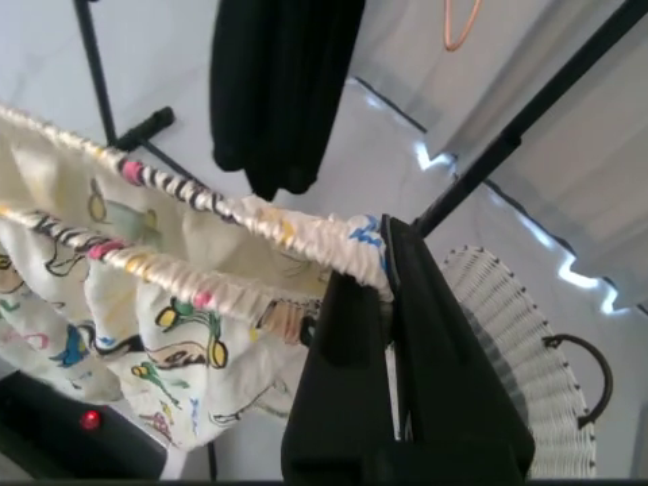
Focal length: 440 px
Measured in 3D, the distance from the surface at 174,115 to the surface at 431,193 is 0.8 meters.
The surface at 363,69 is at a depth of 1.5 meters.
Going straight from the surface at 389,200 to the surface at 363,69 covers 0.5 meters.
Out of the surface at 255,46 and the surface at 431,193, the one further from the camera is the surface at 431,193.
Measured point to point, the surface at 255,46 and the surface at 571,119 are 1.0 meters apart.
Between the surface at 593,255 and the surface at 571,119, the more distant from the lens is the surface at 593,255.
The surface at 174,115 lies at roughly 1.3 meters from the camera.
